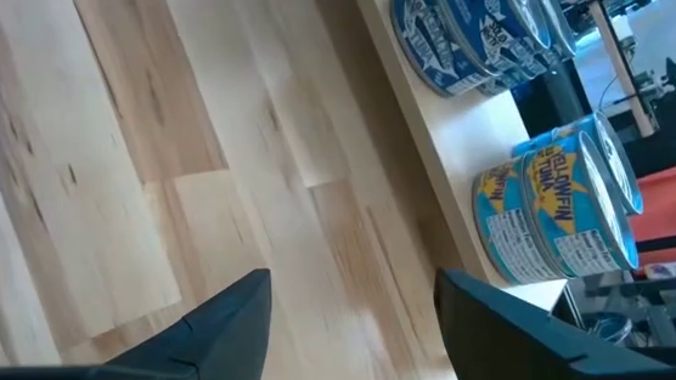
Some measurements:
Operator: The blue-labelled tin @ (576, 211), length end to end in inches? Round it.
Robot: 3 inches.
Operator: How far off is the blue-labelled tin @ (576, 211) from whoever took this picture in inches? Round it.
Robot: 8 inches.
